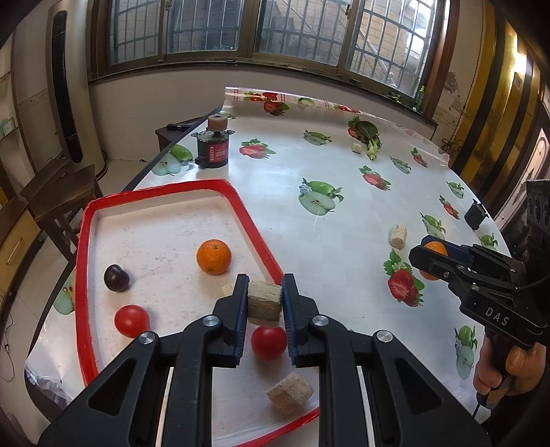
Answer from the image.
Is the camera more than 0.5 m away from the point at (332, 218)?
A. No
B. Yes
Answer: A. No
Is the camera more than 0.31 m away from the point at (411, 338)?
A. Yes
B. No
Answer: B. No
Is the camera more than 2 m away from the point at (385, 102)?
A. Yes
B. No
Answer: B. No
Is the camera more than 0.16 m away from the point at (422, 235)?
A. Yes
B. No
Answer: A. Yes
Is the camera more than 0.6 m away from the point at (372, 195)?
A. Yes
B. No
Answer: B. No
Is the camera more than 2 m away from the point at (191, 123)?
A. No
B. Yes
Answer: A. No
